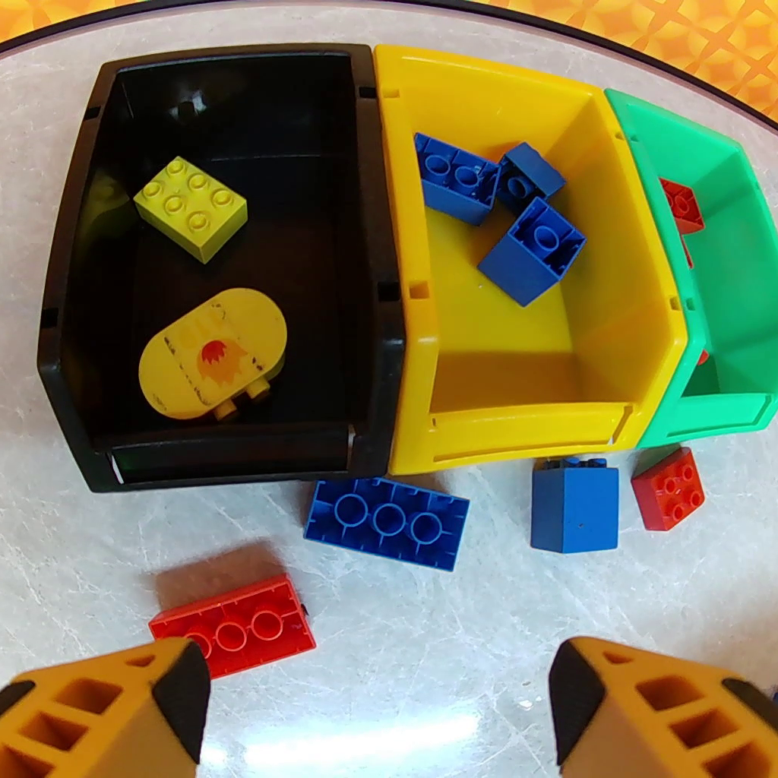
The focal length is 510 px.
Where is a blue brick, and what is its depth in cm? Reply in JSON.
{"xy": [381, 517], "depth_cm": 20.9}
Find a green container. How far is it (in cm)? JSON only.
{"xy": [738, 295], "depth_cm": 24.4}
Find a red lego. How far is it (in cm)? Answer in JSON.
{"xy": [256, 625], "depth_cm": 19.1}
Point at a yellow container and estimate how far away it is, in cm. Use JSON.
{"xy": [573, 371], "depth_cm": 24.8}
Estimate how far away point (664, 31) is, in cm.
30.2
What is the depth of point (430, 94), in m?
0.203
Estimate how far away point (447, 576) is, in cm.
22.7
